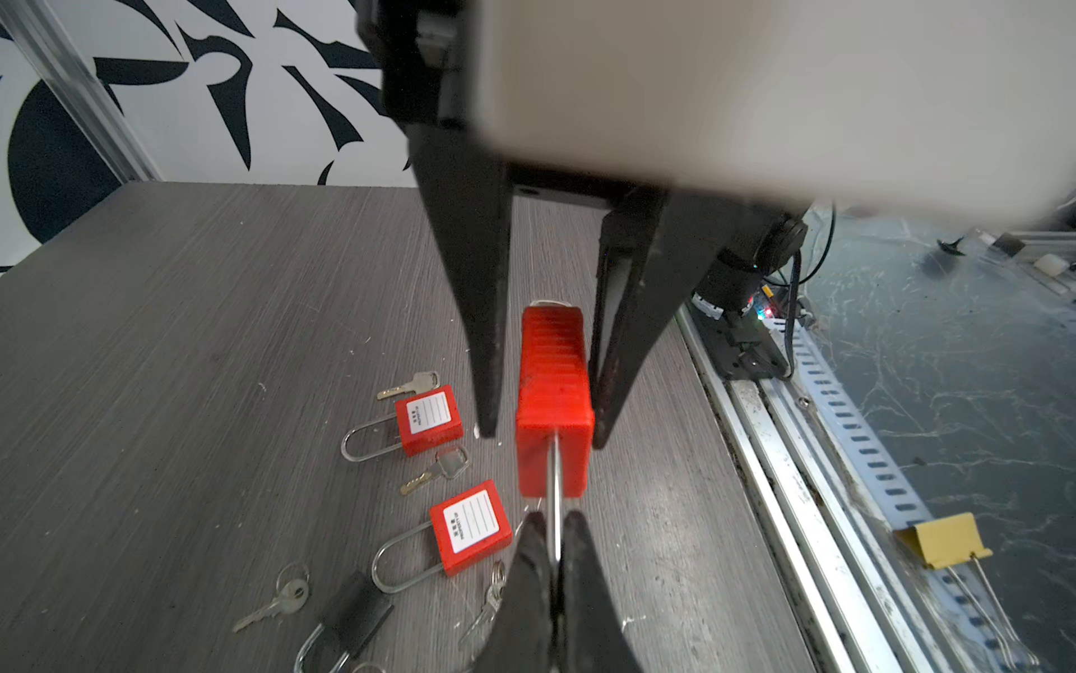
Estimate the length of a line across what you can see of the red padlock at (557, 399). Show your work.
Actual span ~ 1.9 cm
Edge pixels: (518, 399), (590, 399)
Span in pixels = 590 - 518 = 72 px
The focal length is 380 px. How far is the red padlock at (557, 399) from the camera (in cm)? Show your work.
Depth = focal length * actual span / span in pixels = 380 * 1.9 / 72 = 10.0 cm
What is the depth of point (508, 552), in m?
0.256
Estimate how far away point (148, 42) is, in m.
0.471
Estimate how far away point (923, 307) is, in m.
0.447
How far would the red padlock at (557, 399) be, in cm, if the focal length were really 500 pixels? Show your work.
Depth = focal length * actual span / span in pixels = 500 * 1.9 / 72 = 13.2 cm
